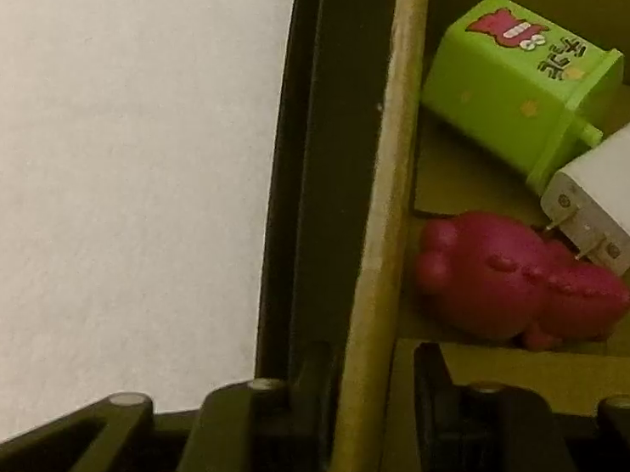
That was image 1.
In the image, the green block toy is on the right.
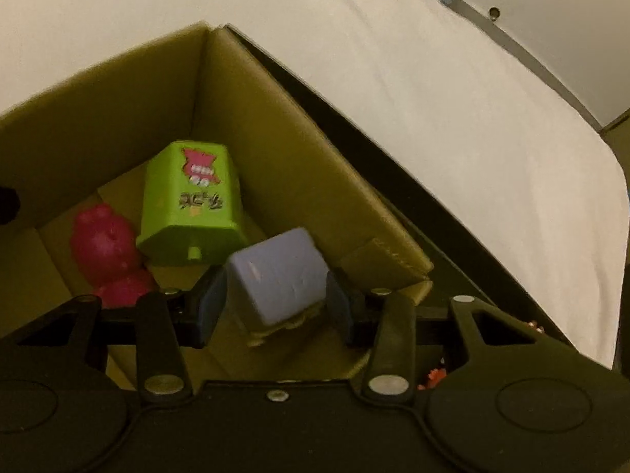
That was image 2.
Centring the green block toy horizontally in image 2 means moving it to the right.
